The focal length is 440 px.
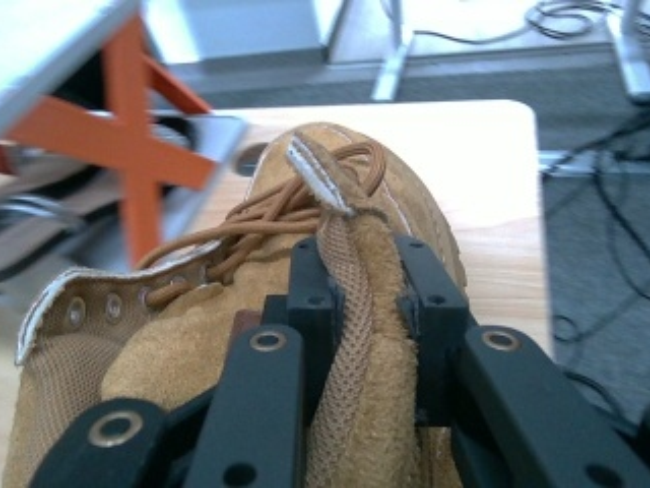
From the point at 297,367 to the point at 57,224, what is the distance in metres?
0.333

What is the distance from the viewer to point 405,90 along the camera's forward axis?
5.025 ft

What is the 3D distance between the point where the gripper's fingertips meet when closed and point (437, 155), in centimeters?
29.9

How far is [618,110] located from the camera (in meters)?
1.274

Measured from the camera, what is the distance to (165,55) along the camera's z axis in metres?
1.824

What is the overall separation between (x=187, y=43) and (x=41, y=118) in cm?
173.5

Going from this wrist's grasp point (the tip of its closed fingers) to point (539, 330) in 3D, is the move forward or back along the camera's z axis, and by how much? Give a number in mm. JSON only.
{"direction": "forward", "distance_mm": 158}

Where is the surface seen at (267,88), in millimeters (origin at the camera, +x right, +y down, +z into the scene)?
(-226, -608, 1722)

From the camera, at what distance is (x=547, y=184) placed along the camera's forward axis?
45.65 inches

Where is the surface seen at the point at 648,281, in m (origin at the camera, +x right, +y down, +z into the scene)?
(0.694, 0.081, 0.946)

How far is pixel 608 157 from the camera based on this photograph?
3.826 ft

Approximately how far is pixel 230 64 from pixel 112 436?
197.3cm

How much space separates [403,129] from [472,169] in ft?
0.275

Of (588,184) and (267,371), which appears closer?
(267,371)

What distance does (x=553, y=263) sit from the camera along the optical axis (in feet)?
3.338

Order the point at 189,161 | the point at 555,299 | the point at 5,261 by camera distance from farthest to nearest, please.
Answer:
the point at 555,299 > the point at 189,161 > the point at 5,261

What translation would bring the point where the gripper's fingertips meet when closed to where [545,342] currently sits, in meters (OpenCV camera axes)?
(0.125, 0.053, 0.153)

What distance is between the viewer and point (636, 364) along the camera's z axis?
0.852 metres

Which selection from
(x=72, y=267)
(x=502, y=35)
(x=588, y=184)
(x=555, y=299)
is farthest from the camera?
(x=502, y=35)

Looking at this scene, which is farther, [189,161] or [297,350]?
[189,161]

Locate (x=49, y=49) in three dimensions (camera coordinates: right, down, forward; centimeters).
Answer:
(-16.3, -11.5, 25.7)

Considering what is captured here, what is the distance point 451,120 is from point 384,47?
1.477 metres

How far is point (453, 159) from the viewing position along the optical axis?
14.91 inches

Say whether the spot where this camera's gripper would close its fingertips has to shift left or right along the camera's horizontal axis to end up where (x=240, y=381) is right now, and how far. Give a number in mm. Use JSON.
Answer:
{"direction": "left", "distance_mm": 20}

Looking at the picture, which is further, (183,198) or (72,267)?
(183,198)

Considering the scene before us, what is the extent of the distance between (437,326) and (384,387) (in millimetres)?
14

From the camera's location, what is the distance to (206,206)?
40.1 centimetres
